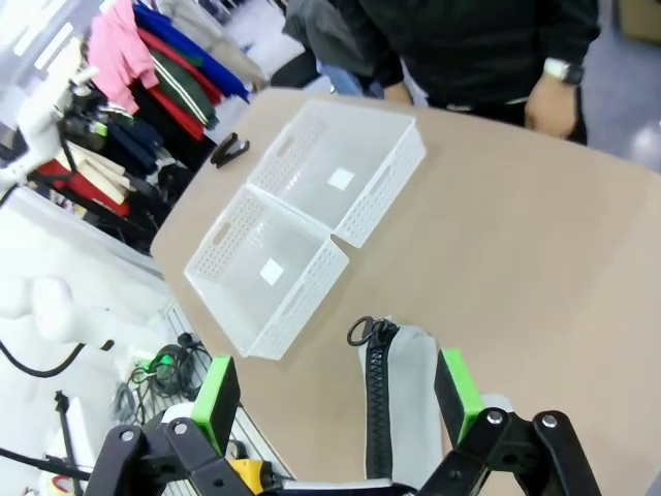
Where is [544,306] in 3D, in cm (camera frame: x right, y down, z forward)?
(24.3, 5.8, 37.6)

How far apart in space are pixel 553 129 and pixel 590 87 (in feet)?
4.715

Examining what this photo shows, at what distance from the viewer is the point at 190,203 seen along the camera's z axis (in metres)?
0.993

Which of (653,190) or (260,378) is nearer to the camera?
(653,190)

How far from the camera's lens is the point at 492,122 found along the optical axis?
0.526 metres

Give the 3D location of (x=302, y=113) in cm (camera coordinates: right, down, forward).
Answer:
(-5.8, -28.5, 71.7)

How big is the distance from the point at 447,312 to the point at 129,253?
7.176 feet

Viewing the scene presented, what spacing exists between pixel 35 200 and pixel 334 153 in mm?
1815

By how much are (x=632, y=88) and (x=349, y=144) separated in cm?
164.9

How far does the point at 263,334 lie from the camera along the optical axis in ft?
1.664

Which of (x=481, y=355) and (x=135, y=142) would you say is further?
(x=135, y=142)

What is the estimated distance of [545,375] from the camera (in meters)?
0.343

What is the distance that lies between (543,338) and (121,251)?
7.395 ft

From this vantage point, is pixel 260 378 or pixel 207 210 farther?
pixel 207 210

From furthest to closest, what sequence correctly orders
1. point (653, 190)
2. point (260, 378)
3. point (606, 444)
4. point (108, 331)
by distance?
point (108, 331)
point (260, 378)
point (653, 190)
point (606, 444)

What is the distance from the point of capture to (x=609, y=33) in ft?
4.653

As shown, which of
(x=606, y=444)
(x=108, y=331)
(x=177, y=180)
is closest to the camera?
(x=606, y=444)

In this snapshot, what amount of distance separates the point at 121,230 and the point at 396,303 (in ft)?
7.972

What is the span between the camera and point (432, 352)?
1.417 feet

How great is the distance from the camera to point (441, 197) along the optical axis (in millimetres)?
525

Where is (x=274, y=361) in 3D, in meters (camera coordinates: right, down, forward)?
(-0.090, 0.167, 0.572)

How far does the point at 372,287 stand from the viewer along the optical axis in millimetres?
527

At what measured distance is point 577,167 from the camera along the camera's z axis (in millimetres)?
412
